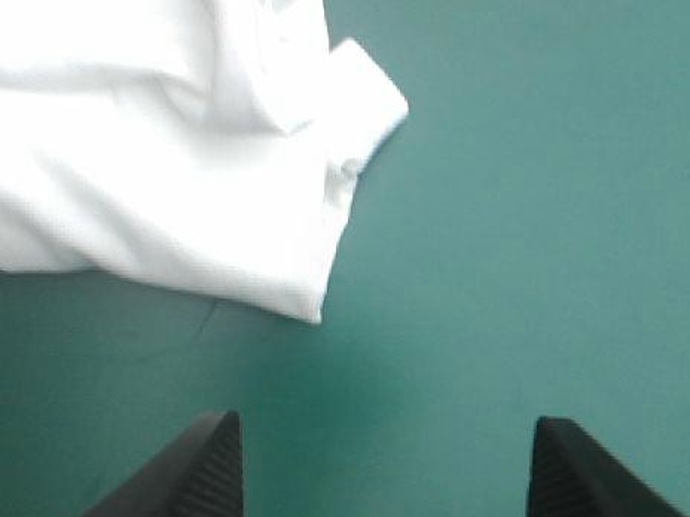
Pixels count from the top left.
the cloth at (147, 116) left-right offset from the jaws: Left by 7.6 cm.
Fingers up or down in cam image for the cloth: Up.
sensor-to-cloth distance: 23.6 cm.
